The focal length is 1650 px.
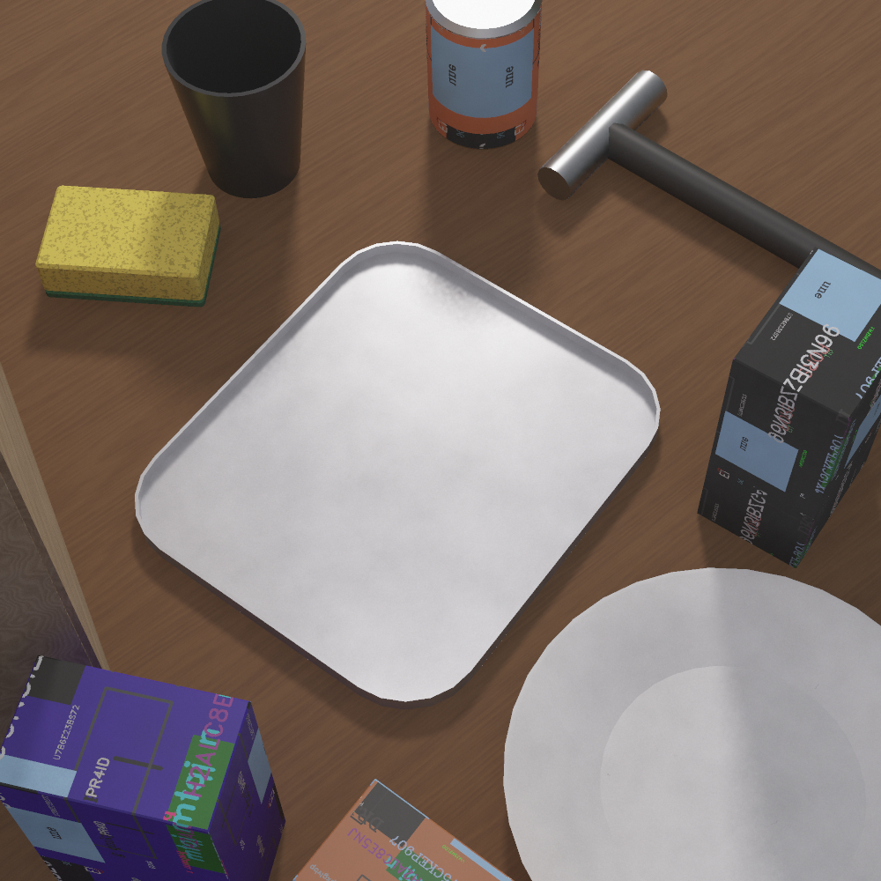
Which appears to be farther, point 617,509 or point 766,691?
point 617,509

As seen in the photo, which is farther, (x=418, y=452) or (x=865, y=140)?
(x=865, y=140)

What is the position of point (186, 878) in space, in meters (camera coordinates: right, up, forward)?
(-0.119, -0.205, 0.771)

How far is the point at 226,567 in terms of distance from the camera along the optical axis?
3.095 ft

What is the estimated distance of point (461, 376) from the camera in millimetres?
1010

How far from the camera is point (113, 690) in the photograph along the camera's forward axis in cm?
73.3

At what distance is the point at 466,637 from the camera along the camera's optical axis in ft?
3.010

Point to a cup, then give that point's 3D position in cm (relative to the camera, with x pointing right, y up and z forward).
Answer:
(240,60), at (-13.1, 24.9, 107.7)

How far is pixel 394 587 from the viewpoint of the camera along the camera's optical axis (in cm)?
93.5

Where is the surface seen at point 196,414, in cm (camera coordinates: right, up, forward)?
(-14.6, 1.6, 98.9)

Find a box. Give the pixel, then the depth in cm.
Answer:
(798,410), 82.4 cm

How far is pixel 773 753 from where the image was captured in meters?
0.877

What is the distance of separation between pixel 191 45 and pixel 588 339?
31.6 cm

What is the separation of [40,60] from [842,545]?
648 mm

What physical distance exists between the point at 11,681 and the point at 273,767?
16.5 centimetres

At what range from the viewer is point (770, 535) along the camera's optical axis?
92.9 cm

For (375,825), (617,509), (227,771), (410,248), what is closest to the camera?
(227,771)

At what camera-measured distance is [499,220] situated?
107.9 centimetres

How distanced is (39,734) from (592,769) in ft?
0.988
